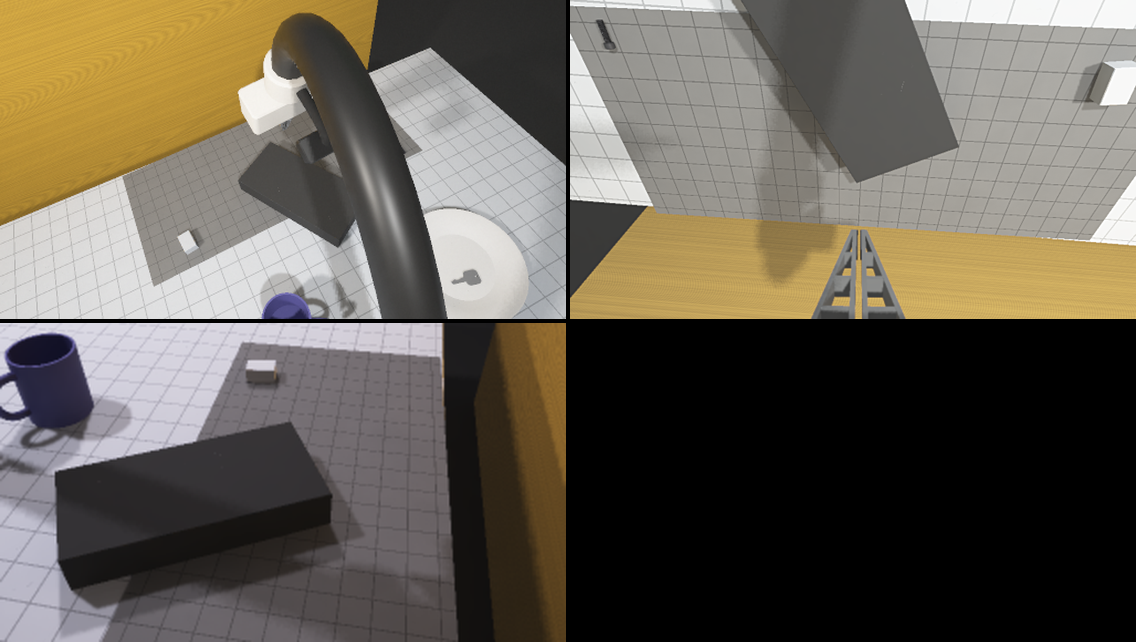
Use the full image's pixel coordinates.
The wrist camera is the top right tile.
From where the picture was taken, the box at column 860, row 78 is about 28 centimetres away.
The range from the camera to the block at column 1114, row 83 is 29 centimetres.
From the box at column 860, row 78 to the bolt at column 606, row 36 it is 26 centimetres.
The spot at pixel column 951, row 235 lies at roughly 79 centimetres from the camera.
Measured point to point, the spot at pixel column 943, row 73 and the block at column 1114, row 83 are 16 centimetres apart.
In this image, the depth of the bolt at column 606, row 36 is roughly 31 centimetres.
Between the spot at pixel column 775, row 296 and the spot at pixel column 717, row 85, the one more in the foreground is the spot at pixel column 717, row 85.
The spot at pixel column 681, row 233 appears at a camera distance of 75 centimetres.
